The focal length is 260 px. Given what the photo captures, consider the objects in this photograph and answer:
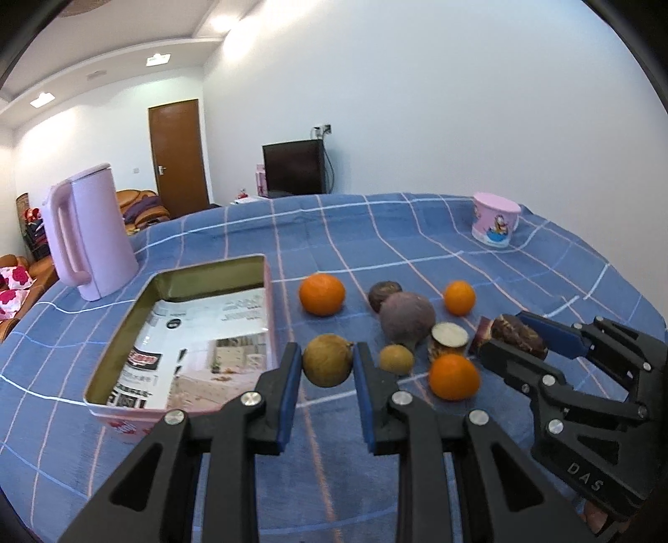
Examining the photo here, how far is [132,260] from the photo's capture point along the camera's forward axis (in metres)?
0.370

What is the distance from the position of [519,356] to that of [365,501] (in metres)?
0.114

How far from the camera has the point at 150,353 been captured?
20.2cm

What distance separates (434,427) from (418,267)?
0.299 meters

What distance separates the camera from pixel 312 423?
0.508 ft

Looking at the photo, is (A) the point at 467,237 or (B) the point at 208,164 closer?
(A) the point at 467,237

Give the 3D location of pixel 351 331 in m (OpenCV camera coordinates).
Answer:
(0.023, 0.042, 0.235)

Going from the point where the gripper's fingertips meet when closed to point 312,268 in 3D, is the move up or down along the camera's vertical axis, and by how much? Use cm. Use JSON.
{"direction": "up", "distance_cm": 5.8}

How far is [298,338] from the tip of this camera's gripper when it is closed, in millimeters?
105

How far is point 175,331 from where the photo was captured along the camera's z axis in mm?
237

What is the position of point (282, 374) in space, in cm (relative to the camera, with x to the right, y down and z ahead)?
(-1.7, 3.4, 9.3)

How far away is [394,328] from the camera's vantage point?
7.88 inches

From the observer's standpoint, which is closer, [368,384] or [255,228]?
[368,384]

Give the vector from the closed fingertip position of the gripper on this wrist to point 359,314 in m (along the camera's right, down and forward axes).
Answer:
(0.033, -0.005, 0.127)

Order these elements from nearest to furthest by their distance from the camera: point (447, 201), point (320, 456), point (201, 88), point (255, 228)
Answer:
point (320, 456) < point (255, 228) < point (447, 201) < point (201, 88)

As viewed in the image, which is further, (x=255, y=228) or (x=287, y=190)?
(x=287, y=190)

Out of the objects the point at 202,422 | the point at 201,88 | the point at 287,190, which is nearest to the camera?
the point at 202,422

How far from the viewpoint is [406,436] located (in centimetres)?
6.4

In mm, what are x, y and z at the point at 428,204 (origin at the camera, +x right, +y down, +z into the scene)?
(208, -166, 473)

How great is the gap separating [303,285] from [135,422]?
19.3cm

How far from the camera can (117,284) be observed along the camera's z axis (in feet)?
1.069

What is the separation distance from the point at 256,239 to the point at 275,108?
2.087 metres

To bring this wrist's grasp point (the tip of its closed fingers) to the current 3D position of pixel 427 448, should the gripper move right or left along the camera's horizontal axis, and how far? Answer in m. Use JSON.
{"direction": "right", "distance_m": 0.027}

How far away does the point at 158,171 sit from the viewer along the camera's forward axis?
308.4 centimetres

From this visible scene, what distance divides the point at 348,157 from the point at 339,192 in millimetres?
268

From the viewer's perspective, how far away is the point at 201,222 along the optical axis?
0.425m

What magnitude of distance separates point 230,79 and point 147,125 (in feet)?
5.417
